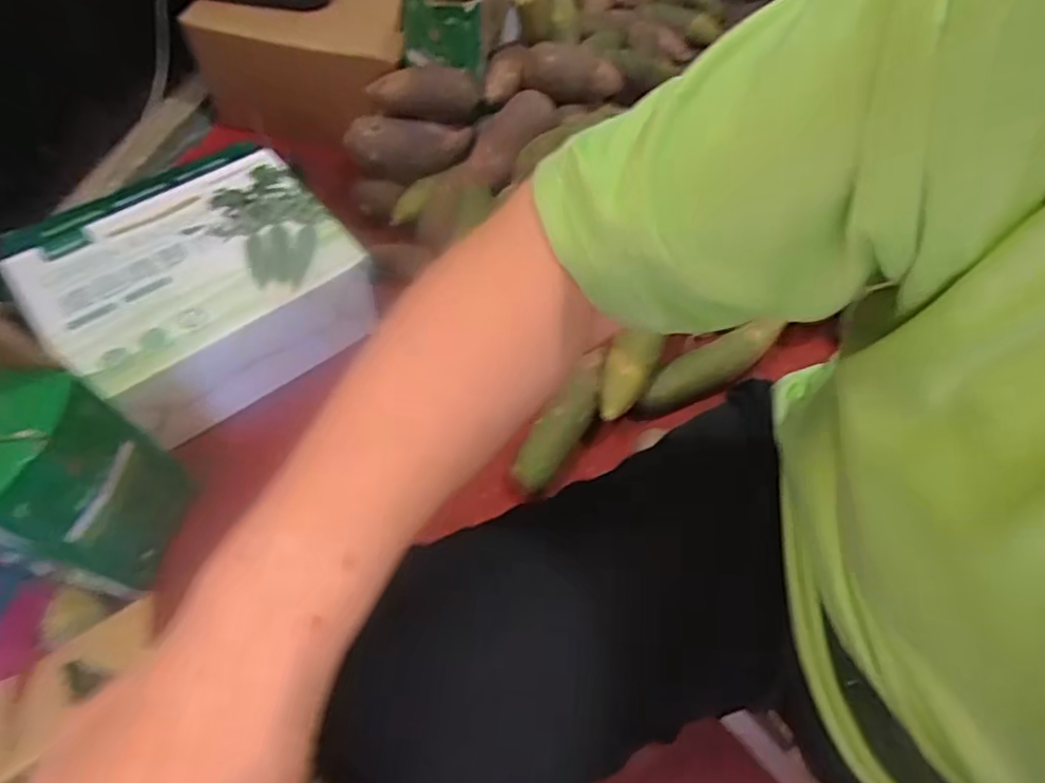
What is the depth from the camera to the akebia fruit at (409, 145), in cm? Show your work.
Opposite edges: (343, 139), (465, 154)
True size parallel to the image plane ≈ 18.4 cm
Size in the image = sqrt((465 - 343)^2 + (154 - 139)^2) = 123 px
Focal length ≈ 610 px
Depth = focal length * true size / size in the image = 610 * 18.4 / 123 = 91.3 cm
